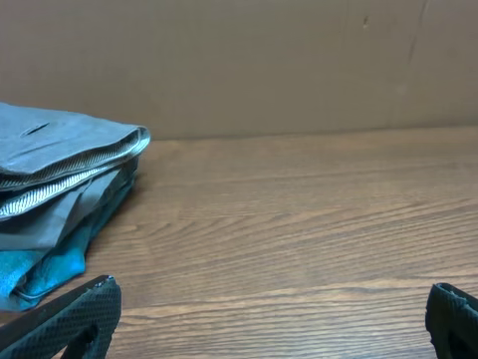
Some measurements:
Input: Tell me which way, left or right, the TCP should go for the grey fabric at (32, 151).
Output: To bring the tool in line with the grey fabric at (32, 151), nudge it left.
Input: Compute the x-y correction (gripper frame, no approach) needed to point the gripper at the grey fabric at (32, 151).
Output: The in-plane displacement from the gripper axis to the grey fabric at (32, 151) amounts to 22.5 cm left and 3.4 cm down.
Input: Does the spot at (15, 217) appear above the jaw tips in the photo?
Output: Yes.
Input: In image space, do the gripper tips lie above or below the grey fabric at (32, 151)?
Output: The gripper tips appear below the grey fabric at (32, 151) in the photo.
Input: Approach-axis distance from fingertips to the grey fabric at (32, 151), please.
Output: Along the gripper's pointing direction, the grey fabric at (32, 151) lies ahead of the fingertips by 20.7 cm.
